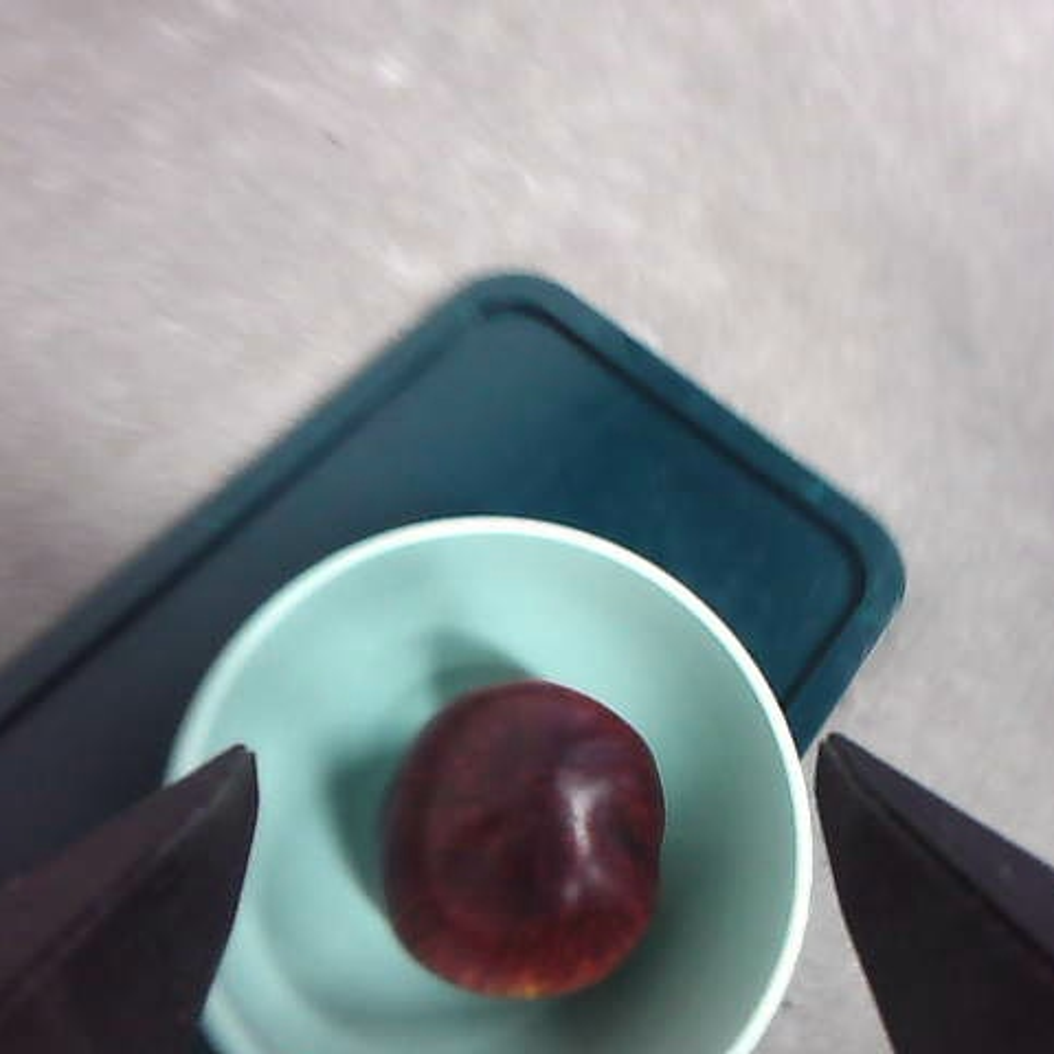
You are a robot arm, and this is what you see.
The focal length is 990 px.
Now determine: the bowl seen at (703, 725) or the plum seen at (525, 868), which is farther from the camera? bowl
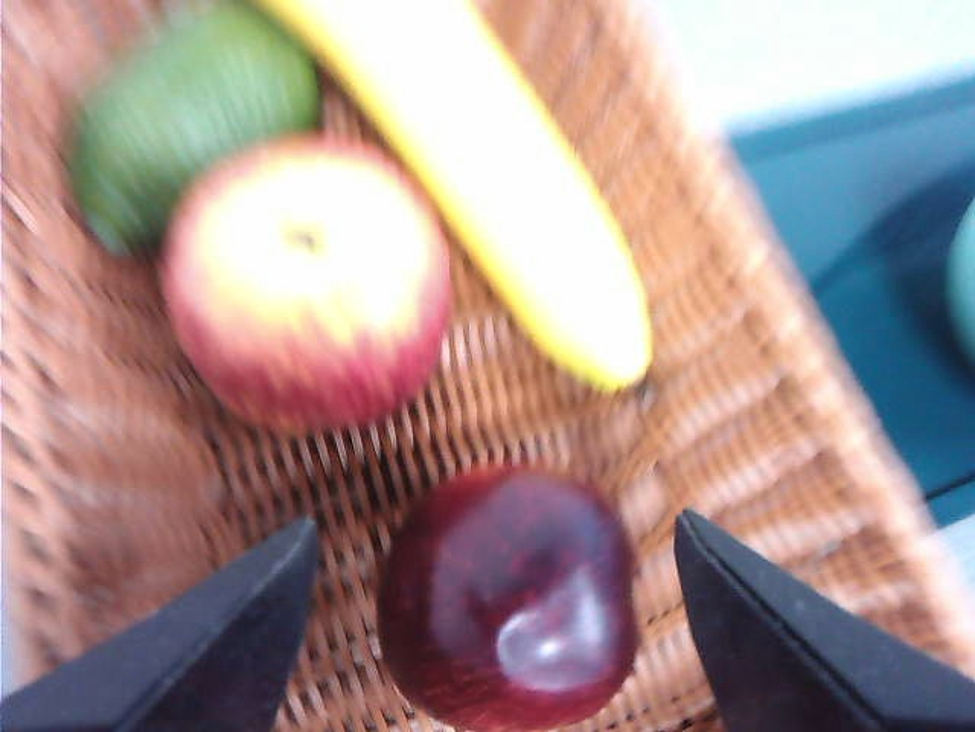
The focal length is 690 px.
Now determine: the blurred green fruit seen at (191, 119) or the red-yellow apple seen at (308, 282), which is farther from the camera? blurred green fruit
